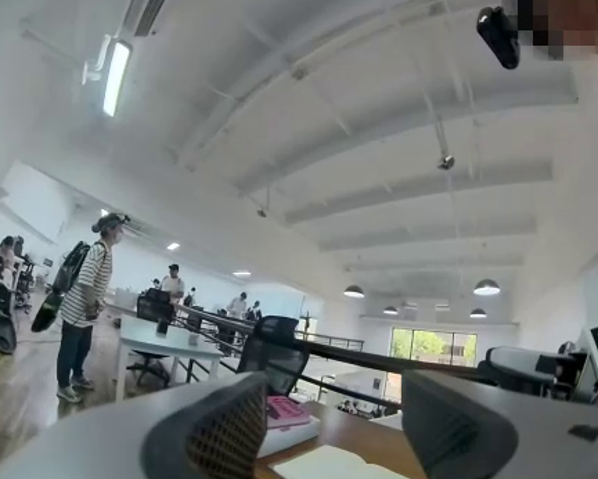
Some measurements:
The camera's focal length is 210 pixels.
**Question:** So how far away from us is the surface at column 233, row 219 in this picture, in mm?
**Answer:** About 4455 millimeters from the camera.

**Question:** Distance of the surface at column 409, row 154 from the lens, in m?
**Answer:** Close to 2.793 meters.

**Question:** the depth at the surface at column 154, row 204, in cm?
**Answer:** Its depth is about 340.4 centimeters.

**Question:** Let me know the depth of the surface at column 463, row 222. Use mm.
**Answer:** I'd say 3478 millimeters.

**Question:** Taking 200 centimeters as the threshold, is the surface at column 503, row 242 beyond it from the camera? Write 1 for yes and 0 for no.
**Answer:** 1

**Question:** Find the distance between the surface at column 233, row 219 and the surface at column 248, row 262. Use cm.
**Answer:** About 97.1 centimeters, straight-line.

